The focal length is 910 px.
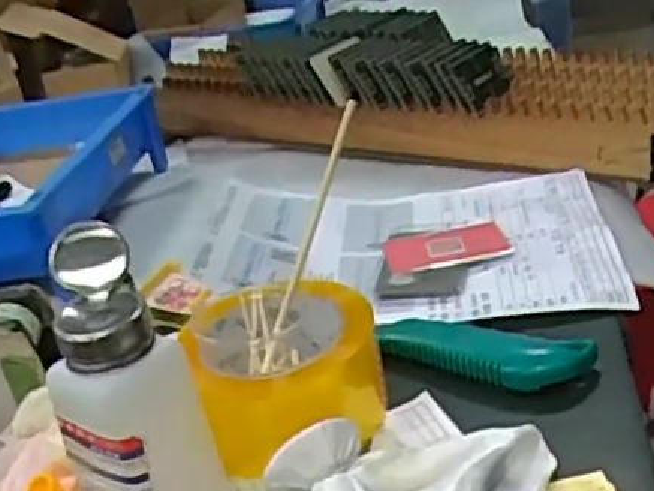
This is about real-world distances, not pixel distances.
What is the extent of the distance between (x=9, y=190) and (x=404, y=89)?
350 mm

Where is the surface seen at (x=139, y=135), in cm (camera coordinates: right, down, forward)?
(-17.1, -10.0, 84.1)

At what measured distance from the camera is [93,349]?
1.249 feet

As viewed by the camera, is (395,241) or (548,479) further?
(395,241)

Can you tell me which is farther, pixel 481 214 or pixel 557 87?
pixel 557 87

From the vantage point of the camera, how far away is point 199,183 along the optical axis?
0.809 m

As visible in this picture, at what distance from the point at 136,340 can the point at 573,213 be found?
370 millimetres

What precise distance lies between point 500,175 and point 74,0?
659 mm

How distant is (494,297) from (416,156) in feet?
0.782

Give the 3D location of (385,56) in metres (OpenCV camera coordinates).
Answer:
(0.050, -0.163, 0.783)

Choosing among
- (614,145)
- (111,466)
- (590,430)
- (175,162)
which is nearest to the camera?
(111,466)

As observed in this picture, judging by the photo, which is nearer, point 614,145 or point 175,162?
point 614,145

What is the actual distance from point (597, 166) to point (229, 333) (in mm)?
345

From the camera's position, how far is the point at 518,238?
64.6 centimetres

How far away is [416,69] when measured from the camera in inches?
29.60

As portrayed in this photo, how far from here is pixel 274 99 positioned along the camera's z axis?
2.693 feet

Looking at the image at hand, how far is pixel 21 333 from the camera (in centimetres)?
50.8

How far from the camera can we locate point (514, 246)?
0.633 m

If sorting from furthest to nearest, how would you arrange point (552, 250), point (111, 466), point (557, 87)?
point (557, 87)
point (552, 250)
point (111, 466)

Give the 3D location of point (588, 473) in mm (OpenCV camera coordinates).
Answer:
(124, 108, 429)

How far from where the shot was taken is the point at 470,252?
0.628 metres

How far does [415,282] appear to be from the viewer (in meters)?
0.601

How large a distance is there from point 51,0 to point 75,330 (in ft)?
2.929
